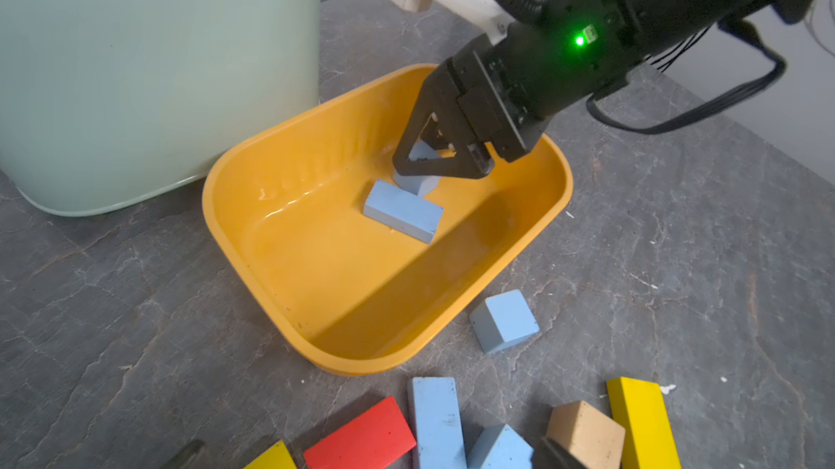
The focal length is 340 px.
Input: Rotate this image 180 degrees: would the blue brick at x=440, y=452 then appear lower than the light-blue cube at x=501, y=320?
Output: no
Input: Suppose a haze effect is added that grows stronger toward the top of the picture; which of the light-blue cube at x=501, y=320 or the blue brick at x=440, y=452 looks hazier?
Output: the light-blue cube
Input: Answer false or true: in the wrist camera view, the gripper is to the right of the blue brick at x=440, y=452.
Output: false
